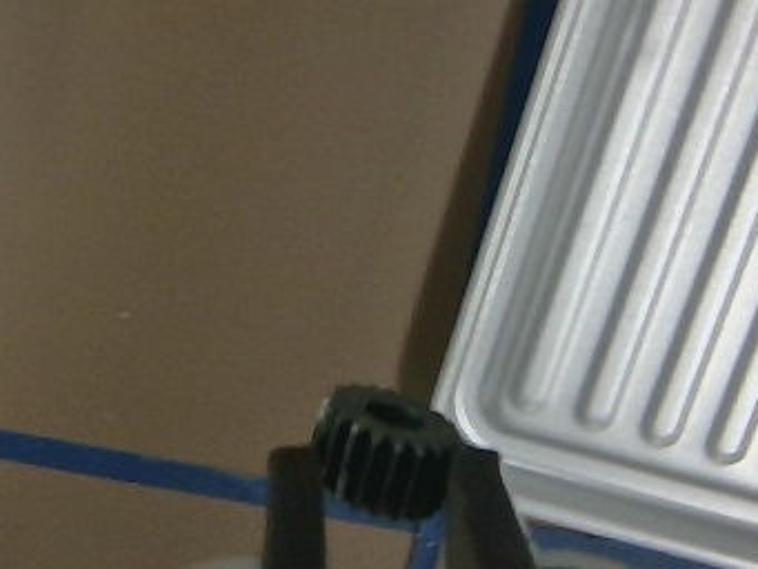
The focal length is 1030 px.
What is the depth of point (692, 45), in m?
0.275
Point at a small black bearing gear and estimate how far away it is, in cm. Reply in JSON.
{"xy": [387, 454], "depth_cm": 14.7}
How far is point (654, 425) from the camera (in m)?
0.299
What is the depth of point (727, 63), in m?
0.275
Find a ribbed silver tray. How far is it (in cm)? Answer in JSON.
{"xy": [747, 165], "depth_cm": 28.1}
